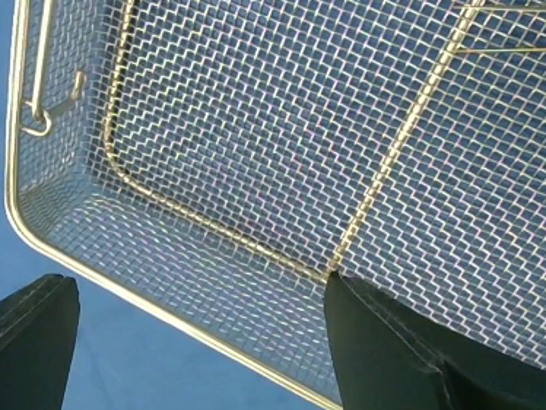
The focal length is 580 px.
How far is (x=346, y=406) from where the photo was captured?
0.129 meters

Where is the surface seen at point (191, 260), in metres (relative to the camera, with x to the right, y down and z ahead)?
(-0.046, 0.031, 0.319)

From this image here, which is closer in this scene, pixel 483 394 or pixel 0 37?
pixel 483 394

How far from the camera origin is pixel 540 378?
0.269 ft

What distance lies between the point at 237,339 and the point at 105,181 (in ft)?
0.427

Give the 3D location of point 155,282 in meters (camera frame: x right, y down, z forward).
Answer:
(-0.062, 0.041, 0.299)

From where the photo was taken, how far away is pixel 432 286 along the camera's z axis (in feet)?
1.018

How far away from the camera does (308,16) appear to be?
0.264 m

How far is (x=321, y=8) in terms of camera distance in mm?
260

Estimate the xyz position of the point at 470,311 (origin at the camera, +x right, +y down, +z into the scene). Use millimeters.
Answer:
(101, 55, 310)

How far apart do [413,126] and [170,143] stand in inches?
5.17

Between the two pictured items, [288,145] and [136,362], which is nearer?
[288,145]

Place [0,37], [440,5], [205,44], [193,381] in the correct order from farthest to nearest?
1. [193,381]
2. [0,37]
3. [205,44]
4. [440,5]

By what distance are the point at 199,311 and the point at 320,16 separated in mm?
155

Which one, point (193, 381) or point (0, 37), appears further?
point (193, 381)

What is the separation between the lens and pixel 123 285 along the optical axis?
29.1 centimetres

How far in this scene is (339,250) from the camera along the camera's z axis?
0.318 m

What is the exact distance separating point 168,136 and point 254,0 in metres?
0.091

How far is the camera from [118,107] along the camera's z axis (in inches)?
12.57

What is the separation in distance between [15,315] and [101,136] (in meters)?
0.245

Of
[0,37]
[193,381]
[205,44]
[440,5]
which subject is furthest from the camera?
[193,381]

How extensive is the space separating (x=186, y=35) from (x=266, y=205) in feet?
0.327

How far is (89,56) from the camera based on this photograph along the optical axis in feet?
0.949
